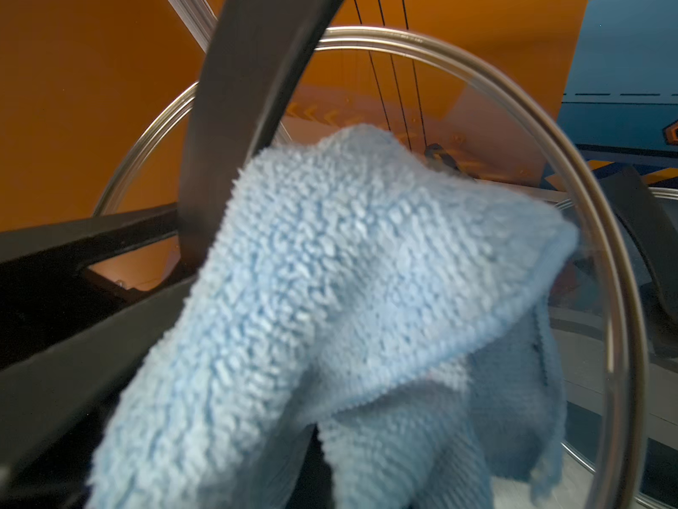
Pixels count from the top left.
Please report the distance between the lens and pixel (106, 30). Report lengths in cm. Pixel (106, 30) sits about 47.5cm away.
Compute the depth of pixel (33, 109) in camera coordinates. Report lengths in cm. 44.0cm or so.
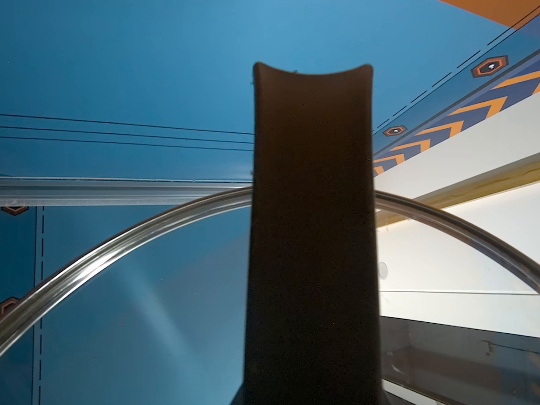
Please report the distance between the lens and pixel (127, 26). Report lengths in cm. Pixel (127, 26) sits about 32.1cm away.
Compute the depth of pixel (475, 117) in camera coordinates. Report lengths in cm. 53.6cm or so.
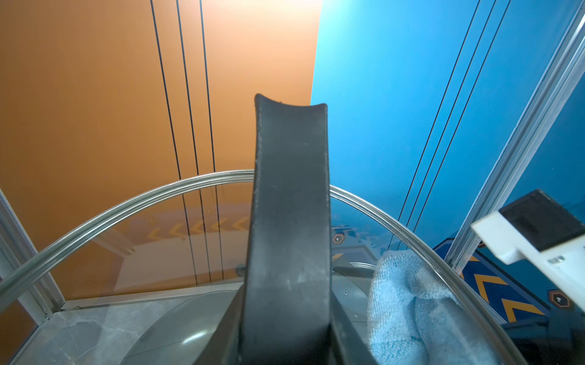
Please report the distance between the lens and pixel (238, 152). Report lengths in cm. Pixel (238, 152) sits about 44.5cm away.
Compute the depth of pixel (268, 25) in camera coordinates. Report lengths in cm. 35.8cm or so.
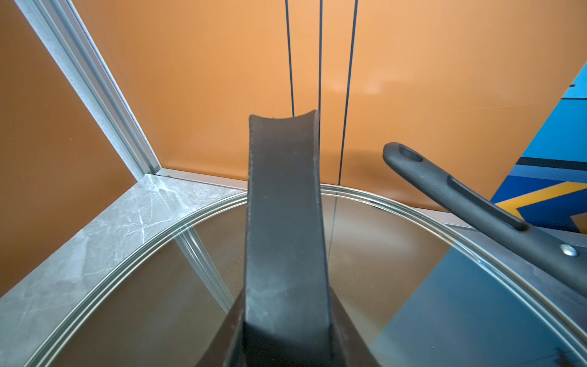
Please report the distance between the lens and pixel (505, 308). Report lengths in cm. Pixel (505, 308) sits about 14.0cm away.
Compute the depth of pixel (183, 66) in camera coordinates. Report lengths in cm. 29.7cm or so.
